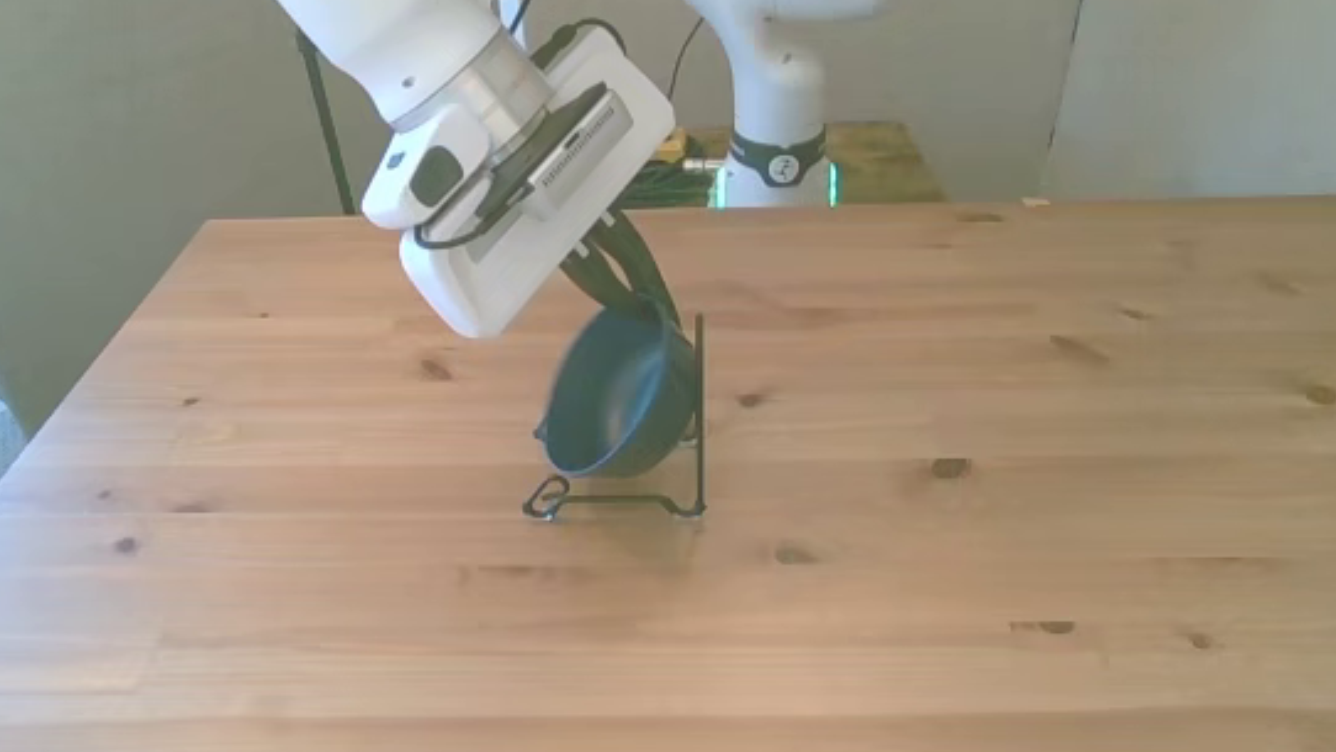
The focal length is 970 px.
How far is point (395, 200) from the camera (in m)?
0.526
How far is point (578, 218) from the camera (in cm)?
59.7
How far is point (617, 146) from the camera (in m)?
0.611
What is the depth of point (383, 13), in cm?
50.6
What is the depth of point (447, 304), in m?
0.553
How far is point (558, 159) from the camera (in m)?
0.591
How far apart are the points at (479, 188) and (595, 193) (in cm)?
8.3
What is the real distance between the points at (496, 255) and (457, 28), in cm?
12.9
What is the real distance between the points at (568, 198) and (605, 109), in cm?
6.3
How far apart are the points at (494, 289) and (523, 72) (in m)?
0.126
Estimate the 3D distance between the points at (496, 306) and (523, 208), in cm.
6.1
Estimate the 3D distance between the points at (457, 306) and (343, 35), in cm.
15.8
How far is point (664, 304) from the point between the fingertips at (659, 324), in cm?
1.8
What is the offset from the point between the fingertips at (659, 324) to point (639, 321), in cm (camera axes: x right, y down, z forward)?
-1.3, -0.2, -1.5
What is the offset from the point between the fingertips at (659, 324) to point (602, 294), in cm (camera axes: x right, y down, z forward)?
-3.7, -2.0, -2.8
